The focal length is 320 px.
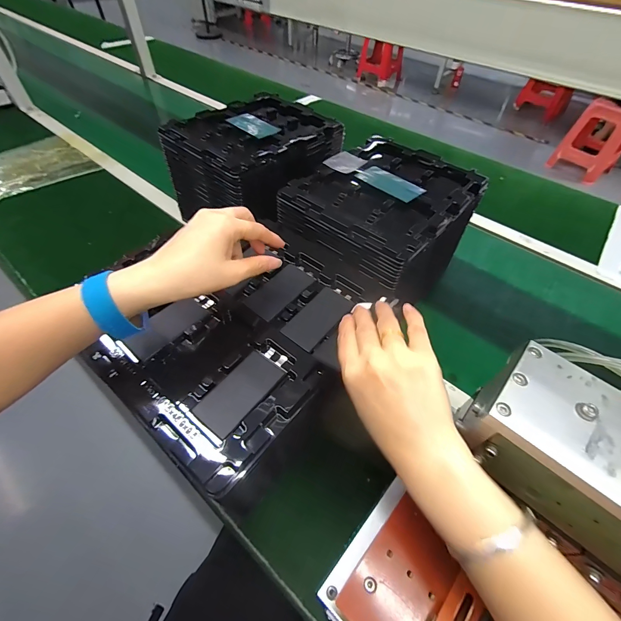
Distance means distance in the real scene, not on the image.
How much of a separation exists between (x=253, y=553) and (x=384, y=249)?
1.259 feet

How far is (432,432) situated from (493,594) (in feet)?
0.301

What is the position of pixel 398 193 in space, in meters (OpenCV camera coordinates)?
(0.132, -0.175, 0.482)

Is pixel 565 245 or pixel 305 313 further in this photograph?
pixel 565 245

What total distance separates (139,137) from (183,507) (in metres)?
1.448

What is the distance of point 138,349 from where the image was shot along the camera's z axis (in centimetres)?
32.6

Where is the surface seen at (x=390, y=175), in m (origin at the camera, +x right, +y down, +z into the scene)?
(0.127, -0.215, 0.515)

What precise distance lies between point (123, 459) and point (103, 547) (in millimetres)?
179

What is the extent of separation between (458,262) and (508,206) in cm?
27.6

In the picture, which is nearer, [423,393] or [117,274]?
[423,393]

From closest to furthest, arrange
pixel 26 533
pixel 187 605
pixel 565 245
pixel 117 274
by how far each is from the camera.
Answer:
pixel 117 274 → pixel 187 605 → pixel 26 533 → pixel 565 245

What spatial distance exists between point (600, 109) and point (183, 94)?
226.2 centimetres

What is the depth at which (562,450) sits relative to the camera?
0.199 metres

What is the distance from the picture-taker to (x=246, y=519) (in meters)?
0.384

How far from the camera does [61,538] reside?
60.4 cm

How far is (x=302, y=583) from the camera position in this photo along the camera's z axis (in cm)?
34.6

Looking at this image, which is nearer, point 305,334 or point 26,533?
point 305,334

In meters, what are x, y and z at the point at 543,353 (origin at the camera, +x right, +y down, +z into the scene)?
(0.174, 0.032, 0.241)

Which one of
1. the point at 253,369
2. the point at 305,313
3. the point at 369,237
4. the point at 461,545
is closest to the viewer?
the point at 461,545

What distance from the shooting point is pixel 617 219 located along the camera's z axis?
747 mm

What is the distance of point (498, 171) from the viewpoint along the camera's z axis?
872 millimetres

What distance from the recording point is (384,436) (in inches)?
8.98

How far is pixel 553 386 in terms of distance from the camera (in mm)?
224
